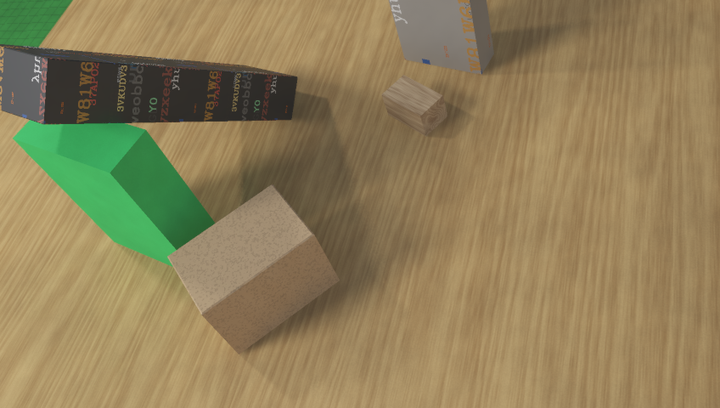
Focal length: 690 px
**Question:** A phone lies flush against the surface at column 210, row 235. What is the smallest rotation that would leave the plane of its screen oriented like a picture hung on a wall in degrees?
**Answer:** Approx. 90°

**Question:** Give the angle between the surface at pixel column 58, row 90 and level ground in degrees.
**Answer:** Approx. 90°

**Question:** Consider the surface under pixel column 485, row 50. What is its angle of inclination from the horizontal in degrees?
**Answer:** Approx. 90°

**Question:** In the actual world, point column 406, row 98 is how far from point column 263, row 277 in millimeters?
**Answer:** Approx. 171mm

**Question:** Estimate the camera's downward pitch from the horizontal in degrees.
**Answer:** Approx. 50°

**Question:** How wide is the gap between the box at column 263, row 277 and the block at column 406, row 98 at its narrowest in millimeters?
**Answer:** Approx. 109mm

